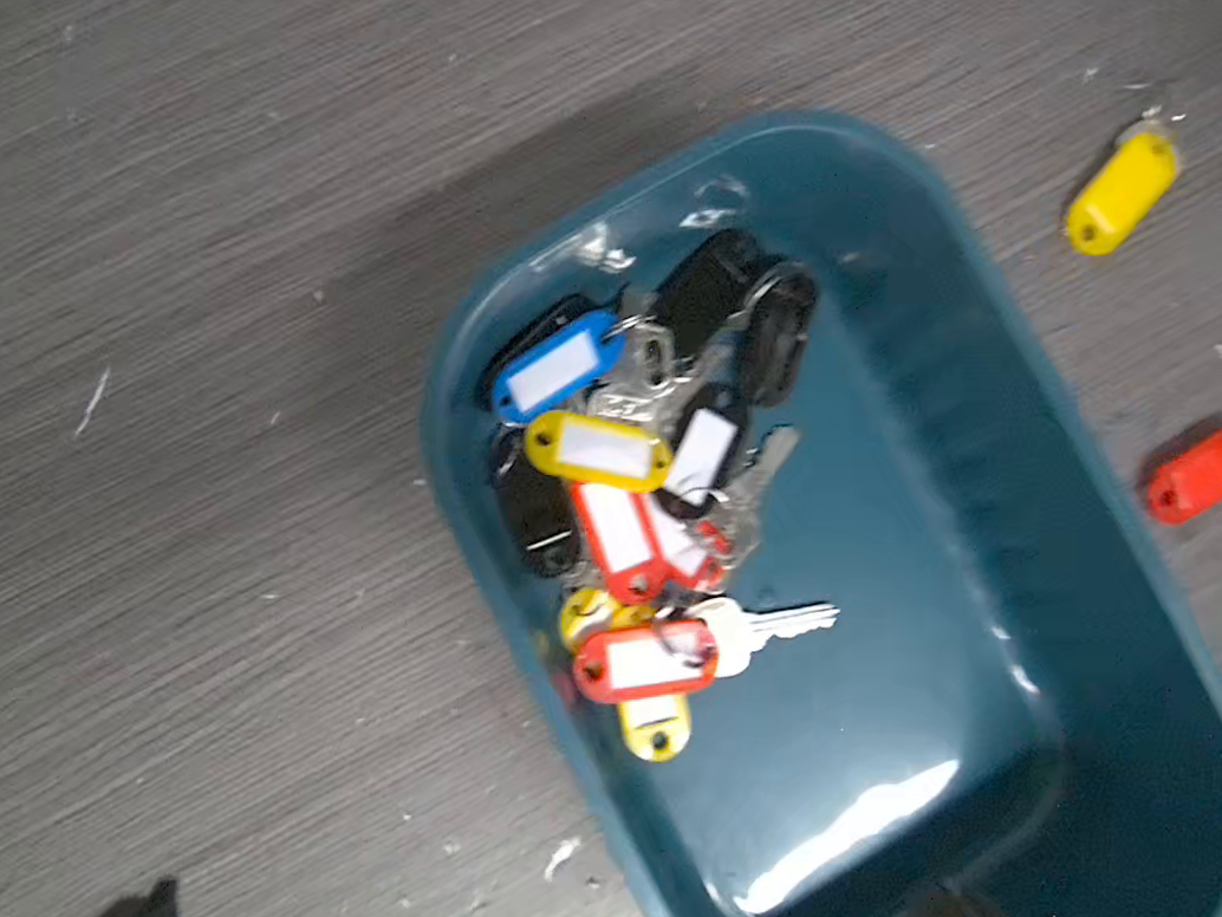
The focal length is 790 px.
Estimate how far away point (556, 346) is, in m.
0.25
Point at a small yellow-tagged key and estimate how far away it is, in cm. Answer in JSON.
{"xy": [1136, 175], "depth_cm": 28.5}
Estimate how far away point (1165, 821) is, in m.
0.23
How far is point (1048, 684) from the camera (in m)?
0.27
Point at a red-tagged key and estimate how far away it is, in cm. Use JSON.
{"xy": [639, 662], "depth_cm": 25.9}
